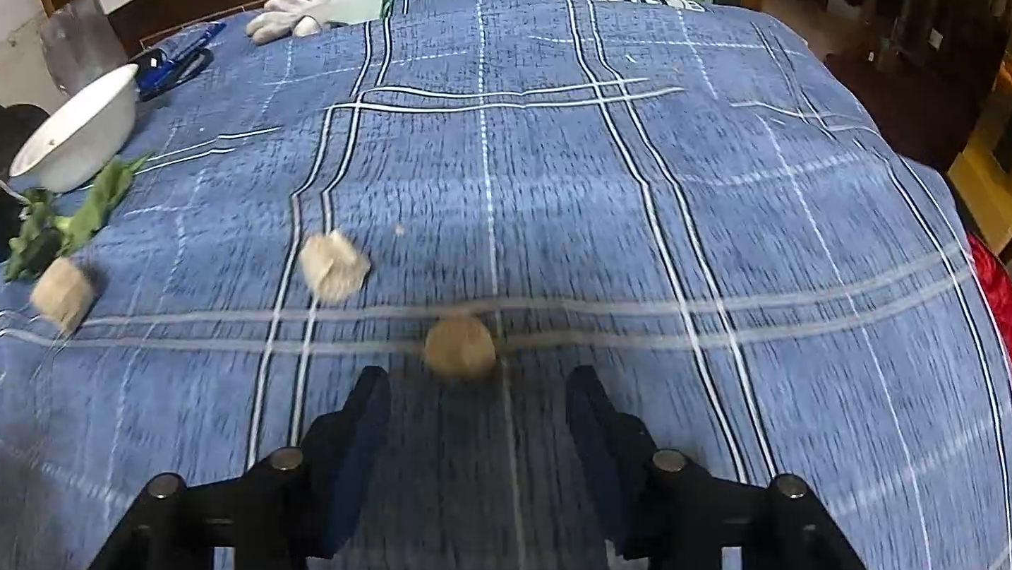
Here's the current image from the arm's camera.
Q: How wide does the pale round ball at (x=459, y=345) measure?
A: Approximately 0.022 m.
